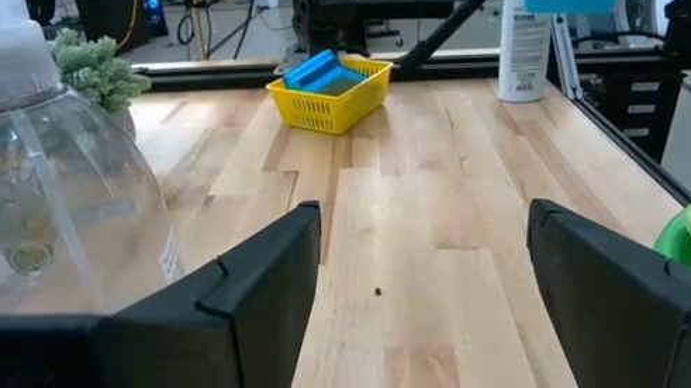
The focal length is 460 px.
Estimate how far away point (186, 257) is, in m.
0.380
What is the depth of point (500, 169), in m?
0.493
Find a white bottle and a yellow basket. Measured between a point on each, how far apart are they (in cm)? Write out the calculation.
White bottle: at (524, 24), depth ~ 62.3 cm
Yellow basket: at (320, 113), depth ~ 57.2 cm
Difference in the image plane ~ 29.9 cm
Depth difference = 62.3 - 57.2 = 5.1 cm
Straight-line distance = sqrt(difference in the image plane**2 + depth difference**2) = sqrt(29.9**2 + 5.1**2) = 30.3 cm
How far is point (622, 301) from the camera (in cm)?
7.0
